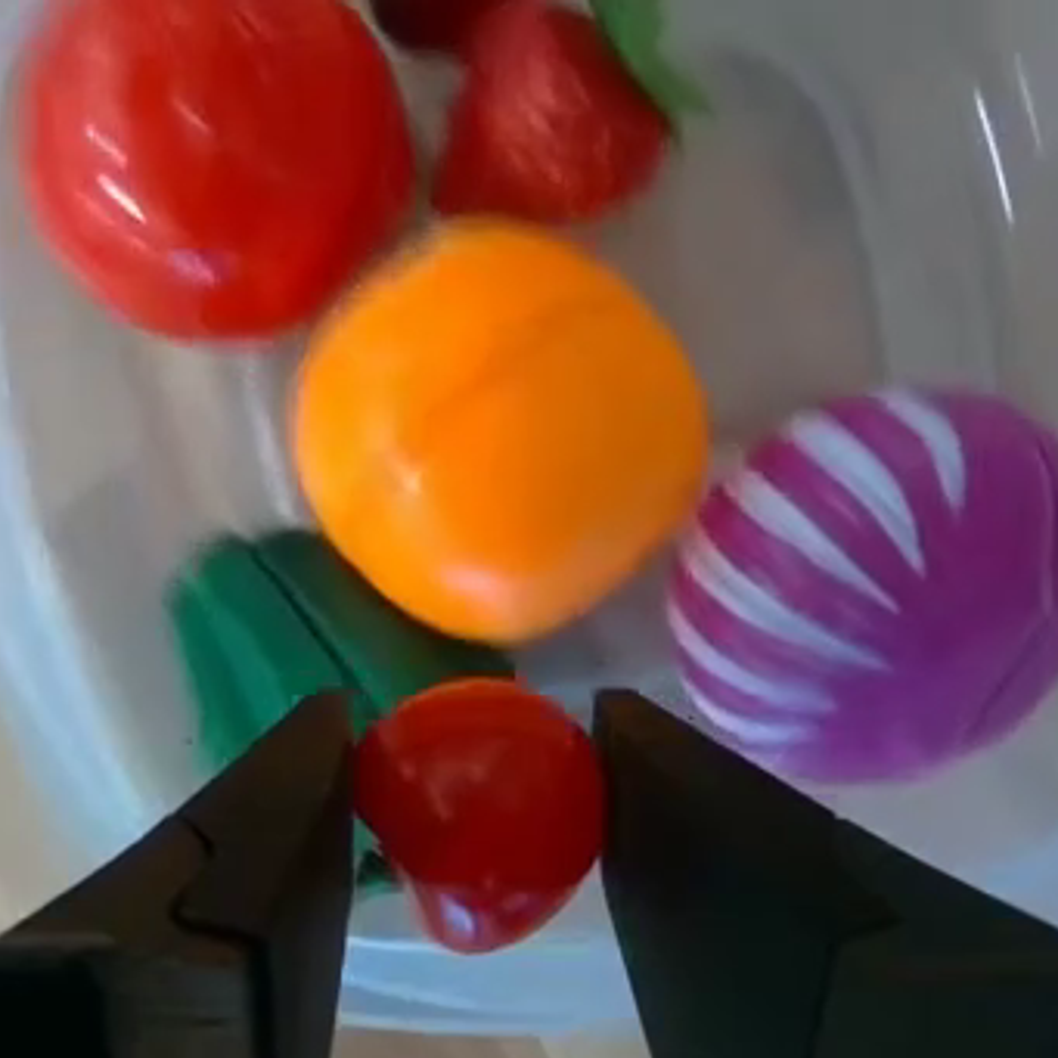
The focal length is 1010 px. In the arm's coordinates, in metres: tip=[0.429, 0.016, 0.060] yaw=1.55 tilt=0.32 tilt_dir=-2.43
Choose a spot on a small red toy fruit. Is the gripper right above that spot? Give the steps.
Small red toy fruit: at (479, 814)
Going straight down, the gripper lands at: (490, 742)
Gap right in the image ≈ 0.002 m
Gap up in the image ≈ -0.001 m
Image right, in the arm's axes = (cos(yaw), sin(yaw)) = (cos(1.55), sin(1.55)) = (0.021, 1.000)
Image up, in the arm's axes = (-sin(yaw), cos(yaw)) = (-1.000, 0.021)
Move = gap right × image right + gap up × image up = 0.002 × (0.021, 1.000) + (-0.001) × (-1.000, 0.021) = (0.001, 0.002) m
Goal = tip + move = (0.429, 0.016) + (0.001, 0.002) = (0.430, 0.018) m
Length of the move = √(0.001² + 0.002²) = 0.002 m
Lined up (within 0.02 m)? 0.002 < 0.02, so yes
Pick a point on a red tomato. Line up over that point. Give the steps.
Red tomato: at (212, 156)
Going straight down, the gripper lands at: (490, 742)
Gap right in the image ≈ -0.038 m
Gap up in the image ≈ 0.069 m
Image right, in the arm's axes = (cos(yaw), sin(yaw)) = (cos(1.55), sin(1.55)) = (0.021, 1.000)
Image up, in the arm's axes = (-sin(yaw), cos(yaw)) = (-1.000, 0.021)
Move = gap right × image right + gap up × image up = -0.038 × (0.021, 1.000) + 0.069 × (-1.000, 0.021) = (-0.070, -0.037) m
Goal = tip + move = (0.429, 0.016) + (-0.070, -0.037) = (0.359, -0.021) m
Length of the move = √((-0.070)² + (-0.037)²) = 0.079 m
Lined up before moving (within 0.02 m)? 0.079 ≥ 0.02, so no
